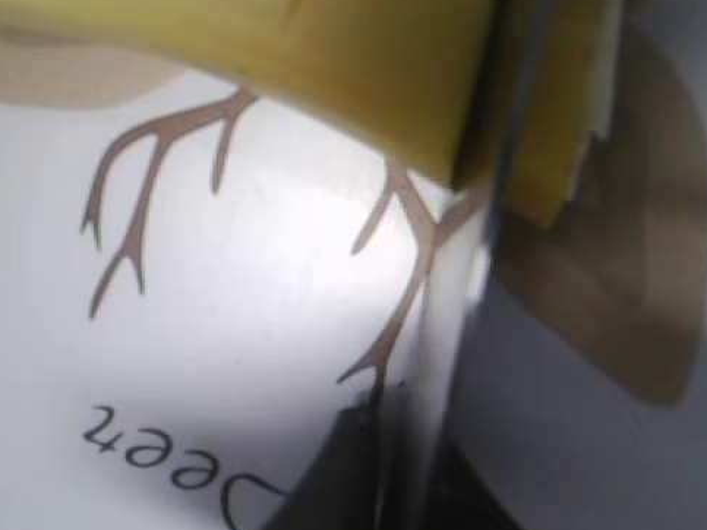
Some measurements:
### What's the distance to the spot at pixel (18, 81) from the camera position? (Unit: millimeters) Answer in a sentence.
The camera sees the spot at pixel (18, 81) at a depth of 128 millimeters.

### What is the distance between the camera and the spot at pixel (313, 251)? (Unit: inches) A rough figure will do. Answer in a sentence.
From the viewpoint of this photo, the spot at pixel (313, 251) is 5 inches away.

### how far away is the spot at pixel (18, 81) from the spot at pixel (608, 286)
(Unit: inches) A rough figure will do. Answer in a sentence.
The segment joining the spot at pixel (608, 286) and the spot at pixel (18, 81) has a length of 4 inches.

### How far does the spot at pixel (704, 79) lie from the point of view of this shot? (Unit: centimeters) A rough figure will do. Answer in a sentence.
Relative to the camera, the spot at pixel (704, 79) sits at a depth of 11 centimeters.

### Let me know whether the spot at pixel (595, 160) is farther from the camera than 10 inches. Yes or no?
No.

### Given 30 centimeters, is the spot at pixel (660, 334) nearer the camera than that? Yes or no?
Yes.

